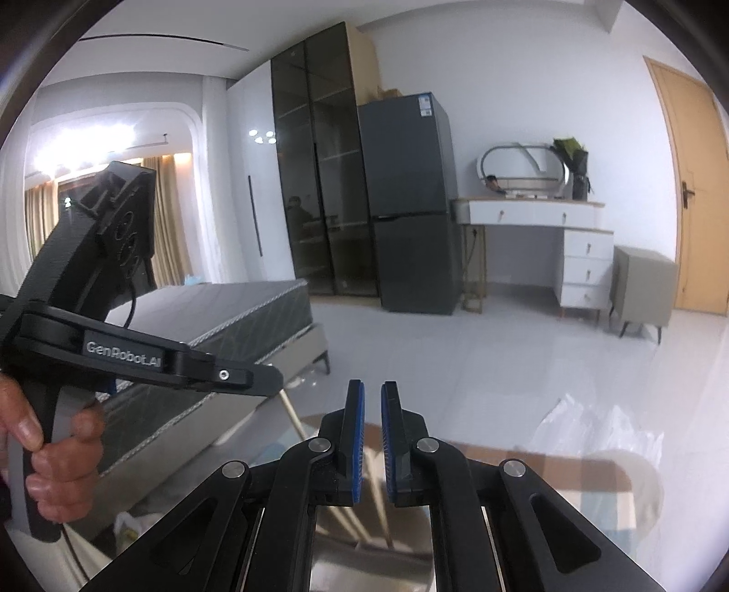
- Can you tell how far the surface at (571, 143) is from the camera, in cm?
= 119.0
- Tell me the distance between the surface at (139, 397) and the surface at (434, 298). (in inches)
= 63.6
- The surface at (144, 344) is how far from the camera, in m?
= 0.075
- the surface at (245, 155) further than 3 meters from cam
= No.
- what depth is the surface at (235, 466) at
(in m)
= 0.065
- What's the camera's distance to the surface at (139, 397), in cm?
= 52.0
